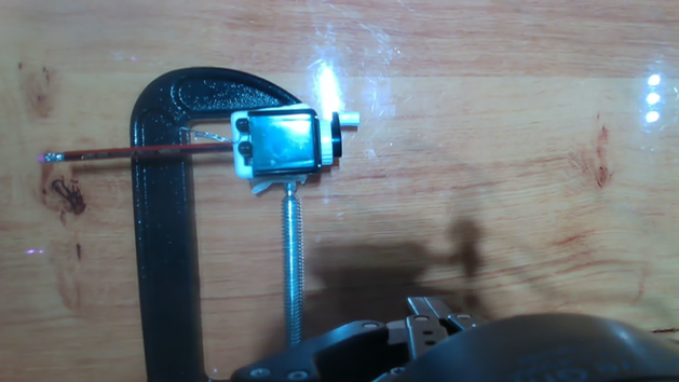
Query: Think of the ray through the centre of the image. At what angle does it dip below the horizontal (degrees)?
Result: about 87 degrees
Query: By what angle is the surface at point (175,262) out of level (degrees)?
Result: about 2 degrees
